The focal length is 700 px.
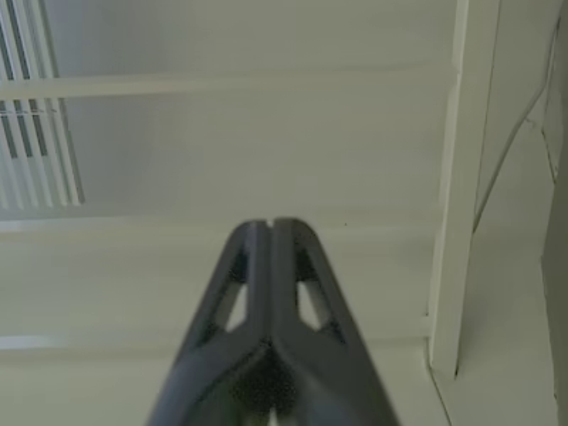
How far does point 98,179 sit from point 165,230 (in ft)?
0.465

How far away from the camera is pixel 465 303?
1057mm

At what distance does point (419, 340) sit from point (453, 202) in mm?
254

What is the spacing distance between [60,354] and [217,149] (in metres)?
0.390

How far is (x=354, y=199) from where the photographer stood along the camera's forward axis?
111.4cm

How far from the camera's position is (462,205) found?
0.885 m

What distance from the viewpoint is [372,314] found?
1023mm

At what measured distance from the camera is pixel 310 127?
1060 mm

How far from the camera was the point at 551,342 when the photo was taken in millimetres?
1046

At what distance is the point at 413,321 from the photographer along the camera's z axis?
39.86 inches

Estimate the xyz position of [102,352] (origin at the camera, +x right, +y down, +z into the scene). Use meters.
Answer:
(-0.271, 0.211, 1.039)

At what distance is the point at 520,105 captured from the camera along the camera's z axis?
3.395ft

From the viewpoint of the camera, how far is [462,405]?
1.023 metres

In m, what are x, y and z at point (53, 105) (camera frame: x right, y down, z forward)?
(-0.332, -0.154, 0.979)

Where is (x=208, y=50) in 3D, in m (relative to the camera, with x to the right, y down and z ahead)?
(-0.110, -0.236, 0.996)

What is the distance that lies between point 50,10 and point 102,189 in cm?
29.2
